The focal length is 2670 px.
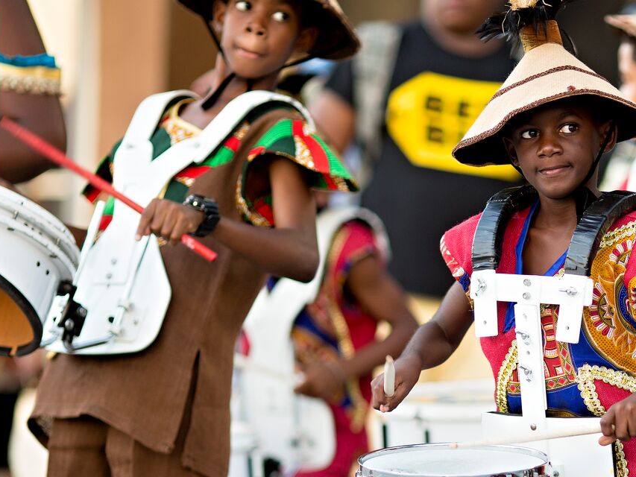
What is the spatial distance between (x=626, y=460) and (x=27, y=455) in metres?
7.45

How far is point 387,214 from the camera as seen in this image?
39.2 feet

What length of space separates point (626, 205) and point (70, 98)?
31.3ft

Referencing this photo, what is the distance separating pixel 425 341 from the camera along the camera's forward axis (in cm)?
620

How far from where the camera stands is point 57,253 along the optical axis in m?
6.42

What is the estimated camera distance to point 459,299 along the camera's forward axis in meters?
6.32

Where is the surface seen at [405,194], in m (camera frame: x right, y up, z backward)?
(0.38, 0.19, -11.64)

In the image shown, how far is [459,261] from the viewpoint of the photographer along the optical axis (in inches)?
243

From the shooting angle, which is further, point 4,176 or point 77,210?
point 77,210

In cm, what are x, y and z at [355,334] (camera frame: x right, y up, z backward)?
(14, -37, -1020)

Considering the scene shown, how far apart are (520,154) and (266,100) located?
1.06m

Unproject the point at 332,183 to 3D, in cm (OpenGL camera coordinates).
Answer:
(4, 14, -682)

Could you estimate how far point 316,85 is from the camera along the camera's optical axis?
40.5 feet

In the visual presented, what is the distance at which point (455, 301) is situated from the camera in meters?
6.34

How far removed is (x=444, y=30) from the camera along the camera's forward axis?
1168cm

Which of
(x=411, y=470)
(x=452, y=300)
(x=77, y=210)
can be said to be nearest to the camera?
(x=411, y=470)

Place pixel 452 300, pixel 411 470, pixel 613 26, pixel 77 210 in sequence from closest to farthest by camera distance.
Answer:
pixel 411 470
pixel 452 300
pixel 613 26
pixel 77 210

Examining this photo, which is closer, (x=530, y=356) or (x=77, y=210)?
(x=530, y=356)

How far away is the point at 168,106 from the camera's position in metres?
7.30

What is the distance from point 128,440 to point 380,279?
3.60 meters

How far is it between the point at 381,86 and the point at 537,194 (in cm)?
537

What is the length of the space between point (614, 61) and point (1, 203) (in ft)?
28.5

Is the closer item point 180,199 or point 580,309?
point 580,309
